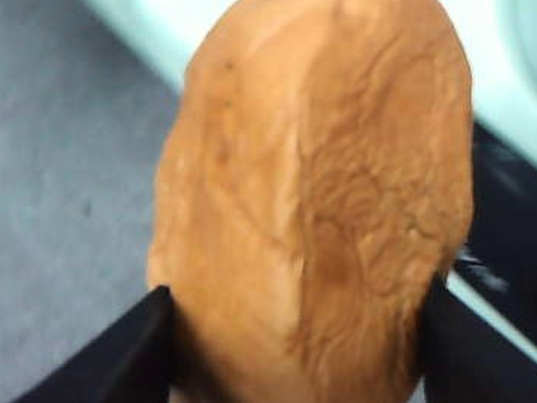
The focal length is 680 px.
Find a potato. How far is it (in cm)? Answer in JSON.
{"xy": [316, 168], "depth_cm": 9.8}
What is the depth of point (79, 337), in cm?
29.4
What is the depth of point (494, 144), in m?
0.254
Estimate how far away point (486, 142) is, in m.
0.254
